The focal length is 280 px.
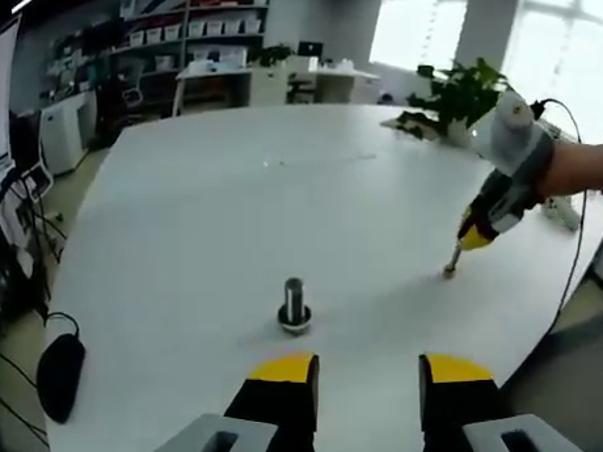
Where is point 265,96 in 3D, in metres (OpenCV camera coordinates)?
(-0.441, -1.370, 2.746)

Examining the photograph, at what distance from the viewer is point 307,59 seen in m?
2.690

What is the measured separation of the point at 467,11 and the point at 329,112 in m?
2.631

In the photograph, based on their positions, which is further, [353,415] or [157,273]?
[157,273]

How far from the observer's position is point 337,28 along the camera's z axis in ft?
14.094

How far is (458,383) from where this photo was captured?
70 millimetres

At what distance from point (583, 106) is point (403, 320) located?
2716 millimetres

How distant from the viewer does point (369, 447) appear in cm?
18.4

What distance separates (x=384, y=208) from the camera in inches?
19.67

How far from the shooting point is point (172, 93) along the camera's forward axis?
4280 mm

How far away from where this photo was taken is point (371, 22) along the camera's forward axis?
3.514 meters

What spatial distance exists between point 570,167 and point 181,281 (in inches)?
18.69

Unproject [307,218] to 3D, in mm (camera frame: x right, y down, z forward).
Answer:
(10, -13, 465)

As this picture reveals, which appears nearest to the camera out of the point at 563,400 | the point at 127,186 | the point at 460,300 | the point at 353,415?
the point at 353,415

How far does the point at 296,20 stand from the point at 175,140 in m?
4.955

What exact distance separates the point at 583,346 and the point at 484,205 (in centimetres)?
170.8

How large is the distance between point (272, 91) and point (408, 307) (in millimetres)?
2895

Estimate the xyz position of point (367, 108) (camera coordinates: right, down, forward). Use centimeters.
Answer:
(30.0, -57.9, 124.5)

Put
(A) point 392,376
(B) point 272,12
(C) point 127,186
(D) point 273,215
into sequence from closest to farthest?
(A) point 392,376 → (D) point 273,215 → (C) point 127,186 → (B) point 272,12

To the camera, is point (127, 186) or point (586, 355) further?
point (586, 355)

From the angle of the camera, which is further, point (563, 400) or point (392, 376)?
point (563, 400)

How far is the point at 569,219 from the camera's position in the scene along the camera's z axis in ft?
1.626

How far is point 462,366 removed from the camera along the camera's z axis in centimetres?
7.8
